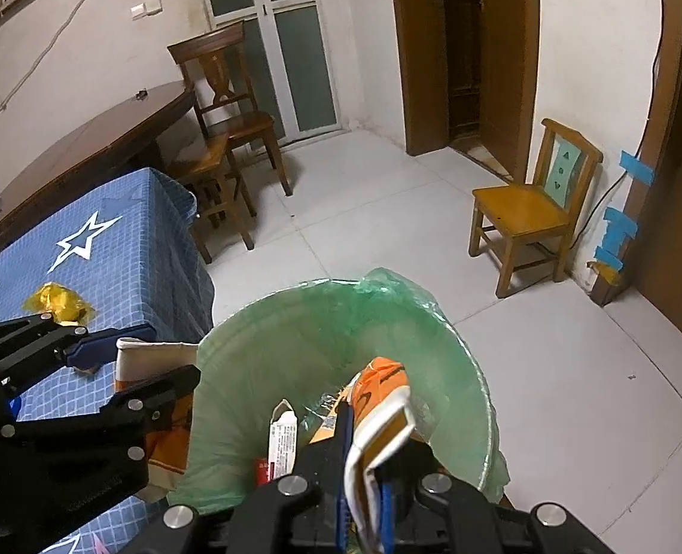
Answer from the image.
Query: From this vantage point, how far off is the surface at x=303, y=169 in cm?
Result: 207.0 cm
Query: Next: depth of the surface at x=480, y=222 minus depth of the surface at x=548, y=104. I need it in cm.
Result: 23.9 cm
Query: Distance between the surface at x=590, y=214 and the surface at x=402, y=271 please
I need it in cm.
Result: 69.3 cm
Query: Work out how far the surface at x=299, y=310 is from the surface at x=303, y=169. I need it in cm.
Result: 188.2 cm
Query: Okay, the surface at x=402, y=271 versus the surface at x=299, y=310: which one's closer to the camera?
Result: the surface at x=299, y=310
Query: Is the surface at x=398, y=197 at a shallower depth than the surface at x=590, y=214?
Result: no
